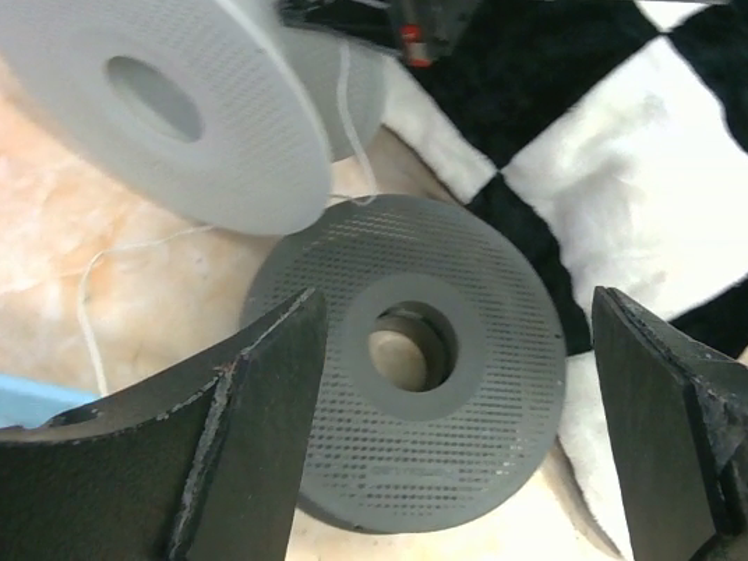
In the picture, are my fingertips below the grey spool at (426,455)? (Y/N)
N
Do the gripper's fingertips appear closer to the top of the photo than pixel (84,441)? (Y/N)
Y
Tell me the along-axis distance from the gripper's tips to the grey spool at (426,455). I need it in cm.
~3.5 cm
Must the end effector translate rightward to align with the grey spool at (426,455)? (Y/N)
N
